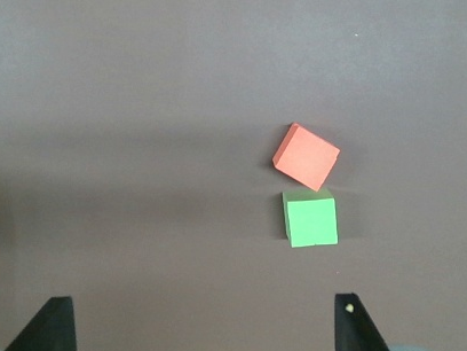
How much more must the gripper move forward for its fingers to be level with the orange block located at x=305, y=157? I need it in cm. 37.8 cm
left or right for the orange block located at x=305, y=157 Right
Would you say the green cube located at x=309, y=211 is less than 20 cm from the gripper's fingertips? Yes or no? No
